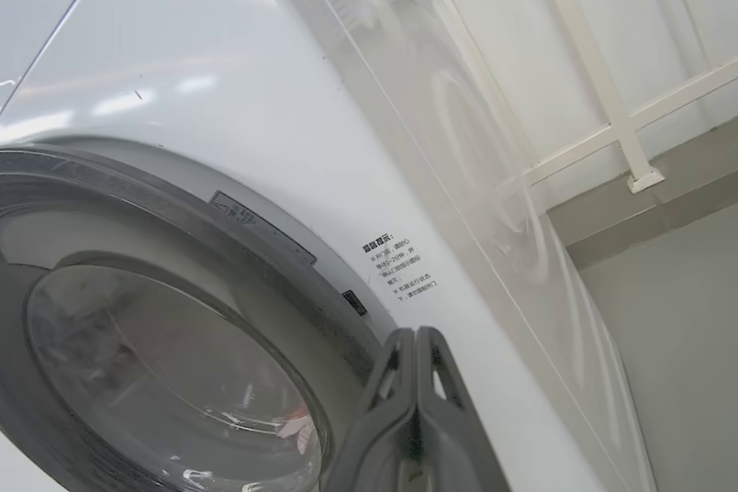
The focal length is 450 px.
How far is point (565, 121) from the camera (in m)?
1.036
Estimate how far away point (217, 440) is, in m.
0.533
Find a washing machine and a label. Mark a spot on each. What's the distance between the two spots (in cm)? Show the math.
Washing machine: pixel (168, 169), depth ≈ 26.6 cm
Label: pixel (396, 258), depth ≈ 27.9 cm
Gap across the image ≈ 14.6 cm
Depth gap = 27.9 - 26.6 = 1.3 cm
Total distance = √(gap across the image² + depth gap²) = √(14.6² + 1.3²) = 14.7 cm
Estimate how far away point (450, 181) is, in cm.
32.2
